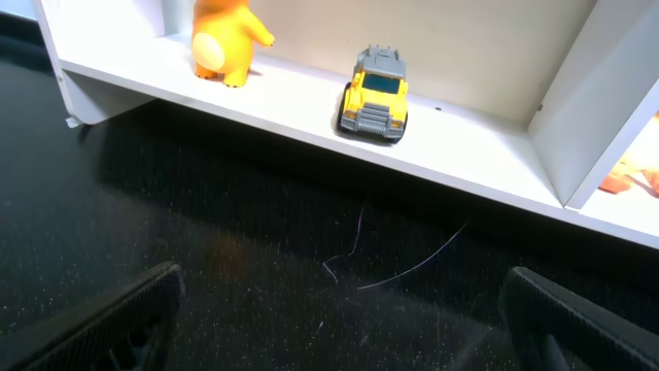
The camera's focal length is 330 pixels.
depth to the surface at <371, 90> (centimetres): 29.4
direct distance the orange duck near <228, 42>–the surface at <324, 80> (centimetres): 13.7
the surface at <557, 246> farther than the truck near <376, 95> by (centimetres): 8.5
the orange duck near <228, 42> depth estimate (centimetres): 34.4
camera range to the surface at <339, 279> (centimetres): 29.2
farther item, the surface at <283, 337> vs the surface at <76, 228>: surface at <76, 228>
